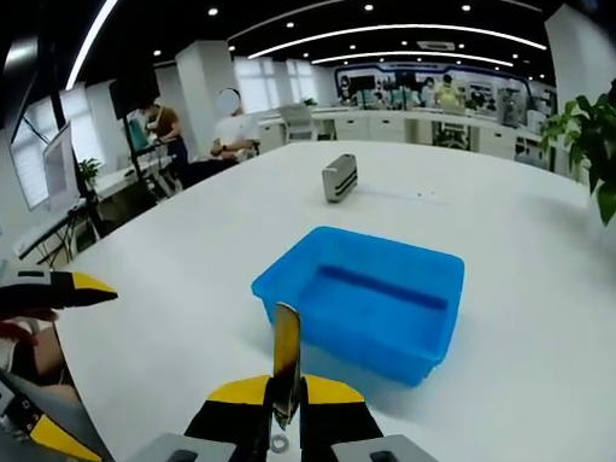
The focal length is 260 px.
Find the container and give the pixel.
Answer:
[341,317]

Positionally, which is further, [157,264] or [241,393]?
[157,264]

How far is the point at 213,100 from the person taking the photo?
10.930 feet

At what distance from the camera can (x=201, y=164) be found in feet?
7.02

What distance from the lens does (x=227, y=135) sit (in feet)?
7.15

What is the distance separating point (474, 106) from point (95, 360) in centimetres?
583.4

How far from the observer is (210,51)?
3.00 meters

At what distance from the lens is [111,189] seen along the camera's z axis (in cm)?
156.8

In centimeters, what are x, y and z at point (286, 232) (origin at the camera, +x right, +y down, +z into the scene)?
(-3.4, 0.2, 40.4)

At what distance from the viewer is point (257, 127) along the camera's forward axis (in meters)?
2.26

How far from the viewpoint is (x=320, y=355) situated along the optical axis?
0.664 feet

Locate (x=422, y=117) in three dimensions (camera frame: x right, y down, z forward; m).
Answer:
(1.245, -1.229, 2.354)

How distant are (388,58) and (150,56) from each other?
16.792 feet

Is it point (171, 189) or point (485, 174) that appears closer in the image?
point (485, 174)

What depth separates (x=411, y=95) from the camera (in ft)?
14.55

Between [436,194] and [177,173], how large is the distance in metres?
2.33

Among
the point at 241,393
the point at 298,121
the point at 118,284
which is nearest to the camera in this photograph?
the point at 241,393

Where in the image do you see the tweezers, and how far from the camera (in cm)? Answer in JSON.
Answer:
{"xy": [285, 360], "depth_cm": 8.0}

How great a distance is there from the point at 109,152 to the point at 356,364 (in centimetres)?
464.1
